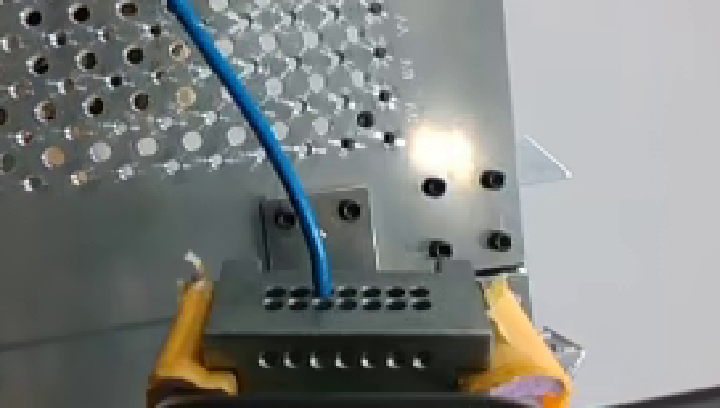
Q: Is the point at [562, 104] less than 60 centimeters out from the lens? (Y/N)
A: Y
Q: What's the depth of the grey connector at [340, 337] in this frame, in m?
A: 0.116 meters
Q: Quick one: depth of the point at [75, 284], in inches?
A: 13.8 inches
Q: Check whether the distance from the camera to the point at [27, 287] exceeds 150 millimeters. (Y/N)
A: Y
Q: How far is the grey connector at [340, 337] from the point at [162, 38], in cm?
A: 26.4 centimeters
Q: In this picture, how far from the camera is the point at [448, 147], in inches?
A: 14.9 inches
